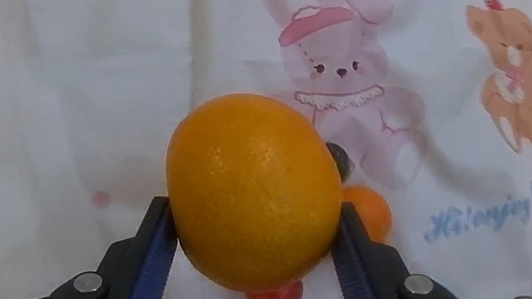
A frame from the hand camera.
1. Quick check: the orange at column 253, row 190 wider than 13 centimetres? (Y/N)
N
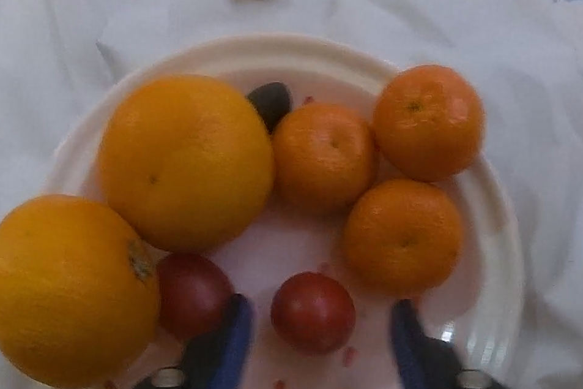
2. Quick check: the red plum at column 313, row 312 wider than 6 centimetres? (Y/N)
N
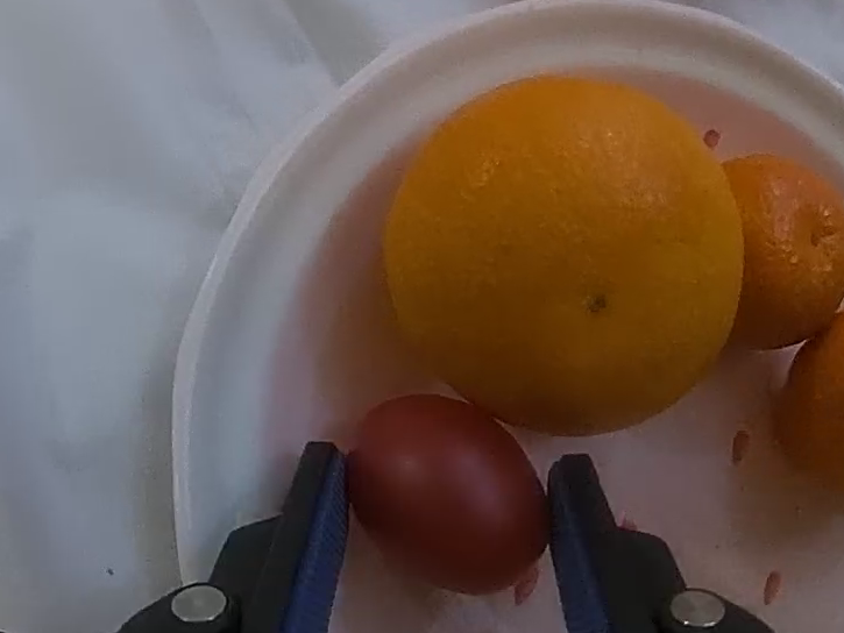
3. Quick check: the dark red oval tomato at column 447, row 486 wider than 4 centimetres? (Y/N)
N
